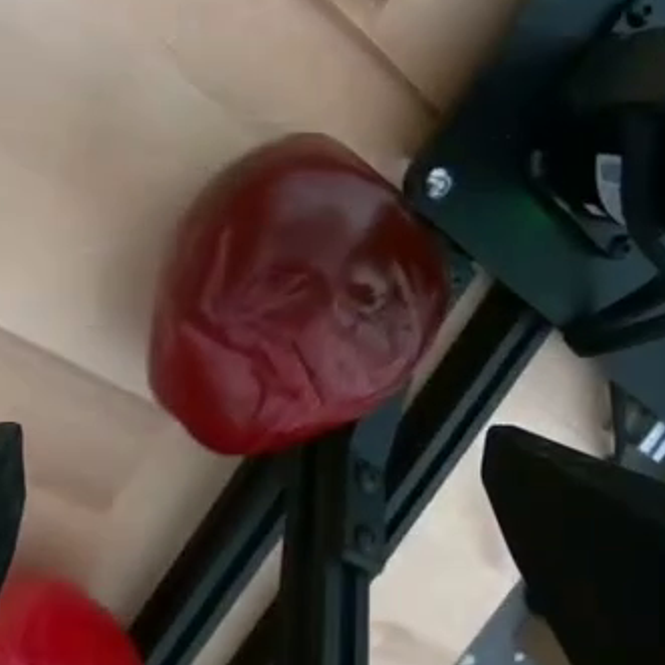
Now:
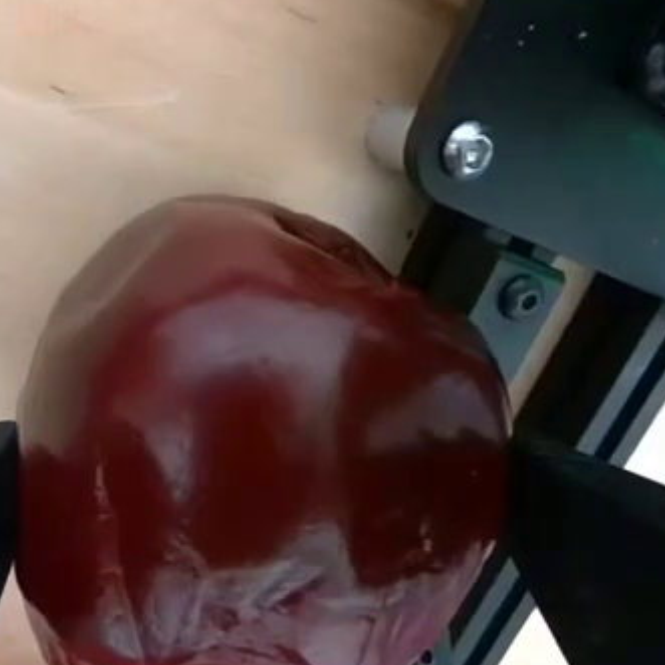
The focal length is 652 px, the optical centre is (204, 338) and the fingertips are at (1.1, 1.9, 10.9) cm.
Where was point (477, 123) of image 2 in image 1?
[445, 168]
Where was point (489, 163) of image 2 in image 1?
[448, 191]
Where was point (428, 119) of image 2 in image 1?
[419, 163]
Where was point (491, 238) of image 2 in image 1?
[444, 241]
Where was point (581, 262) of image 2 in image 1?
[486, 268]
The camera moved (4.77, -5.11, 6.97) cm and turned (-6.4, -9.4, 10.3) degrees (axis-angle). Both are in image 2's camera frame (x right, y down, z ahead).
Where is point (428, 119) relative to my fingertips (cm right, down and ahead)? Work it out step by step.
Match in image 1: (419, 163)
Lens distortion: small
With the camera's turn undone = (419, 163) rotated by (6.4, 9.4, -10.3) degrees = (510, 16)
Parallax in y = 16 - 119 = -103 px
Pixels from centre = 16 - 338 = -322 px
Depth = (focal length × move down - pixels from centre × move ahead) / parallax = (652 × (-5.11) - (-322) × 6.97) / (-103) = (-3331.72 - (-2244.34)) / (-103) = -1087.38 / (-103) = 10.6 cm
Right of the camera = (x - centre x) × depth / focal length = (428 - 204) × 10.6 / 652 = 3.6 cm
Down from the camera = (y - centre y) × depth / focal length = (119 - 338) × 10.6 / 652 = -3.6 cm
From the fingertips = (right, down, depth) - fingertips = (3.6, -3.6, 10.6) - (1.1, 1.9, 10.9) = (2.5, -5.5, -0.3) cm
Is that point where the fingertips would close? no
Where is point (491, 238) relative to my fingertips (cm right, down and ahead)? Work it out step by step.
Match in image 1: (444, 241)
Lens distortion: small
With the camera's turn undone = (444, 241) rotated by (6.4, 9.4, -10.3) degrees = (552, 98)
Parallax in y = 98 - 238 = -140 px
Pixels from centre = 98 - 338 = -240 px
Depth = (focal length × move down - pixels from centre × move ahead) / parallax = (652 × (-5.11) - (-240) × 6.97) / (-140) = (-3331.72 - (-1672.8)) / (-140) = -1658.92 / (-140) = 11.8 cm
Right of the camera = (x - centre x) × depth / focal length = (491 - 204) × 11.8 / 652 = 5.2 cm
Down from the camera = (y - centre y) × depth / focal length = (238 - 338) × 11.8 / 652 = -1.8 cm
From the fingertips = (right, down, depth) - fingertips = (5.2, -1.8, 11.8) - (1.1, 1.9, 10.9) = (4.1, -3.7, 0.9) cm
Is that point where the fingertips would close? no
